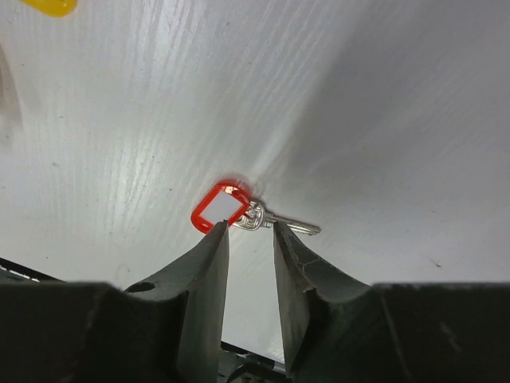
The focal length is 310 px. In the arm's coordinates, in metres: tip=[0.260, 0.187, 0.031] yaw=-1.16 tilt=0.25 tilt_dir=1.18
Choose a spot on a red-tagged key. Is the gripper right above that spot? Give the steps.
Red-tagged key: pixel (227, 201)
Where the gripper would land: (259, 195)
Offset right in the picture ≈ -0.018 m
Offset up in the picture ≈ -0.005 m
Picture right, in the arm's axes = (cos(yaw), sin(yaw)) = (cos(-1.16), sin(-1.16)) = (0.399, -0.917)
Picture up, in the arm's axes = (-sin(yaw), cos(yaw)) = (0.917, 0.399)
Move = offset right × picture right + offset up × picture up = -0.018 × (0.399, -0.917) + (-0.005) × (0.917, 0.399) = (-0.012, 0.015) m
New position = tip + move = (0.260, 0.187) + (-0.012, 0.015) = (0.248, 0.202) m
Length of the move = √((-0.012)² + 0.015²) = 0.019 m
Lined up (within 0.02 m)? 0.019 < 0.02, so yes
